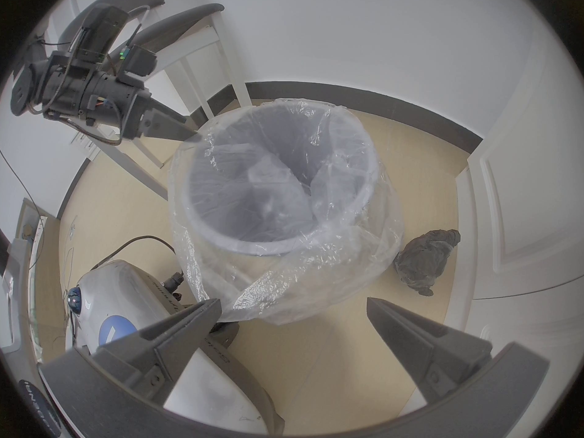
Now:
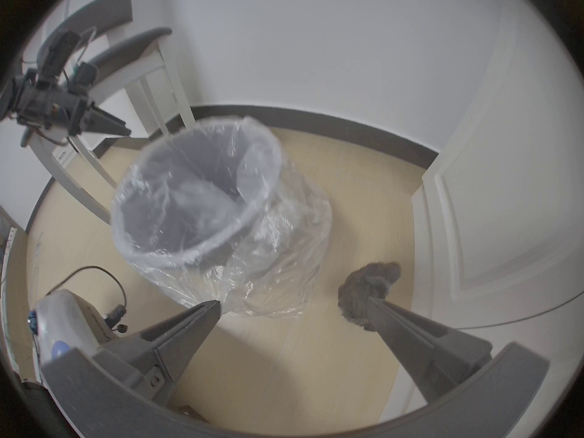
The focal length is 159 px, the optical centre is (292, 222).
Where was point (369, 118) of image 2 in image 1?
[415, 98]
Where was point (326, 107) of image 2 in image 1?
[373, 85]
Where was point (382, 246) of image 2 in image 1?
[430, 222]
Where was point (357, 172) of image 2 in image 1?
[405, 150]
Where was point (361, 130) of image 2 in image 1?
[407, 109]
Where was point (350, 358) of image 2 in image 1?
hidden
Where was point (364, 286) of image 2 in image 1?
[428, 249]
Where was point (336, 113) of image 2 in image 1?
[384, 91]
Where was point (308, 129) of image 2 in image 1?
[354, 106]
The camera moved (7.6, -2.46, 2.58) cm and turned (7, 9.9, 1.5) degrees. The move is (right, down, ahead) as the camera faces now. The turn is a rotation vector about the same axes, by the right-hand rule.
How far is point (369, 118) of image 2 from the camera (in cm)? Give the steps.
Match in image 1: (415, 98)
Lens distortion: too large to triangulate
Depth by eye ≈ 47.5 cm
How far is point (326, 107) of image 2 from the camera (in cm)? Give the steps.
Match in image 1: (373, 85)
Lens distortion: too large to triangulate
Depth by eye ≈ 50.1 cm
